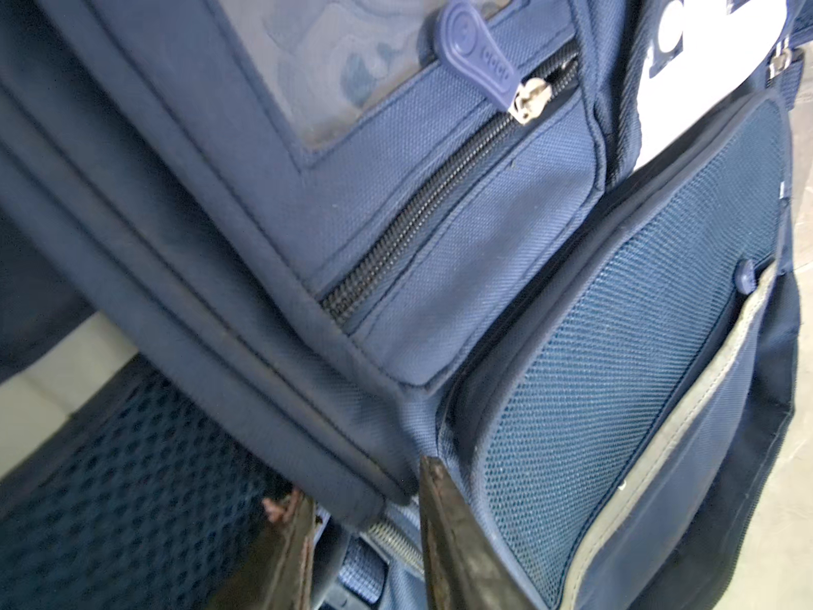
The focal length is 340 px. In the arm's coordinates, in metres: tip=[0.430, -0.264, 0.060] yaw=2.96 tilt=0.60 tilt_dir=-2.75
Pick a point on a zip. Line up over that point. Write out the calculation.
Zip: at (521, 104)
Going straight down, the gripper lands at: (367, 489)
Gap right in the picture ≈ 0.047 m
Gap up in the picture ≈ 0.098 m
Picture right, in the arm's axes = (cos(yaw), sin(yaw)) = (cos(2.96), sin(2.96)) = (-0.984, 0.181)
Picture up, in the arm's axes = (-sin(yaw), cos(yaw)) = (-0.181, -0.984)
Move = gap right × picture right + gap up × picture up = 0.047 × (-0.984, 0.181) + 0.098 × (-0.181, -0.984) = (-0.064, -0.088) m
New position = tip + move = (0.430, -0.264) + (-0.064, -0.088) = (0.366, -0.352) m
Length of the move = √((-0.064)² + (-0.088)²) = 0.109 m
Lined up already (within 0.02 m)? 0.109 ≥ 0.02, so no
